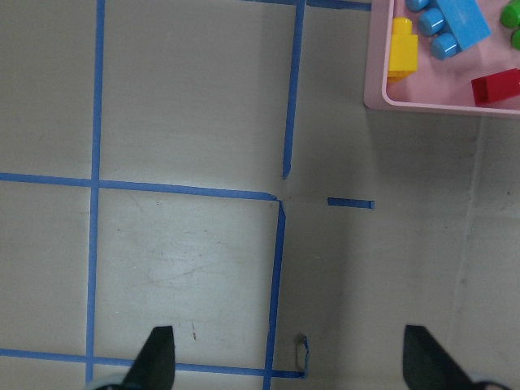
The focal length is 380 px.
Q: How far should the hand move laterally to line up with the red block near (491,88), in centimetres? Round it. Return JSON. Count right as positive.
A: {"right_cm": 25}
Q: Is the yellow block near (403,61) positioned to the left or right of the gripper in this frame? Return JSON.
A: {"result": "right"}
